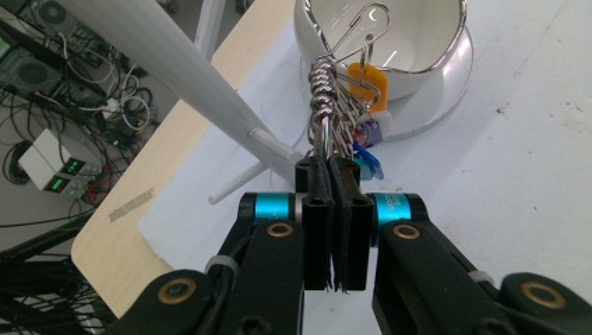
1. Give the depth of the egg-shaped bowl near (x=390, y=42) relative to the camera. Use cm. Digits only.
30
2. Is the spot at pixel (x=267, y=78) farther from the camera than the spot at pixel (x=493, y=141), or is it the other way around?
spot at pixel (x=267, y=78)
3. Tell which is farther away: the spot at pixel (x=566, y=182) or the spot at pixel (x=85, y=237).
spot at pixel (x=85, y=237)
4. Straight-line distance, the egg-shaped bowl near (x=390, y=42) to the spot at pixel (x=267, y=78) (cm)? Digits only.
14
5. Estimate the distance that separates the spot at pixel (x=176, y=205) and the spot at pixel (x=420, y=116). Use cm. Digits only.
27
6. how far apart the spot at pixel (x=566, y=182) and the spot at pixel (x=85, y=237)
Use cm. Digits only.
51
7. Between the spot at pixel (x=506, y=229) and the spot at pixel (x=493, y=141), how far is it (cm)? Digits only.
8
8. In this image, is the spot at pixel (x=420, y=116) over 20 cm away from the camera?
yes
